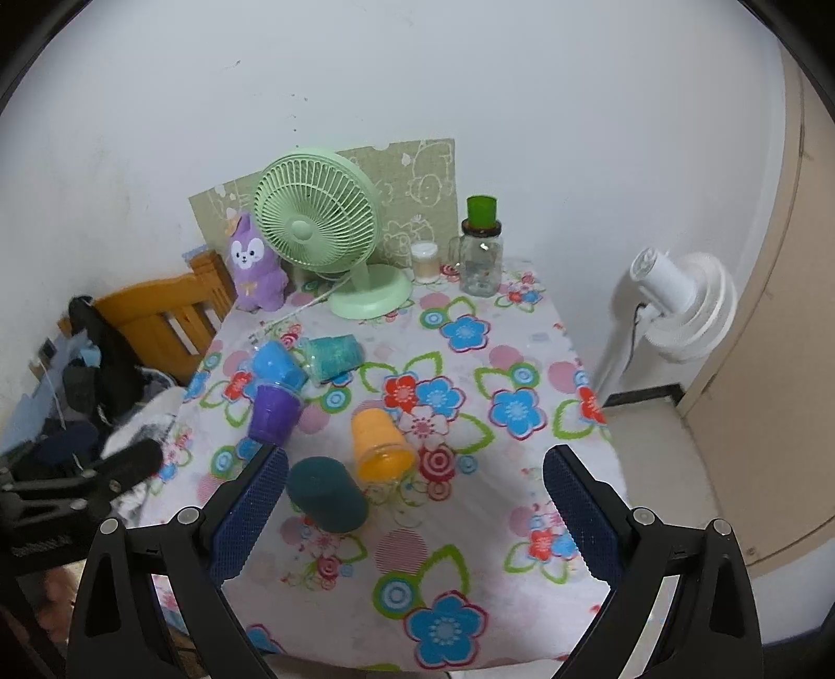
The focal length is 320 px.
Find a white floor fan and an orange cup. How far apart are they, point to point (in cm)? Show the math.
White floor fan: at (685, 319), depth ≈ 53.0 cm
Orange cup: at (384, 456), depth ≈ 35.6 cm
Offset in the image plane ≈ 67.5 cm
Depth offset = 53.0 - 35.6 = 17.4 cm
Distance = √(offset in the image plane² + depth offset²) = √(67.5² + 17.4²) = 69.7 cm
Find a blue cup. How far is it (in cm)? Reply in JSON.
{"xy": [274, 364], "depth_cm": 46.0}
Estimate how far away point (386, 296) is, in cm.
60.7
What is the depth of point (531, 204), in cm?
60.5
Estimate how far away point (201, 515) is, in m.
0.066
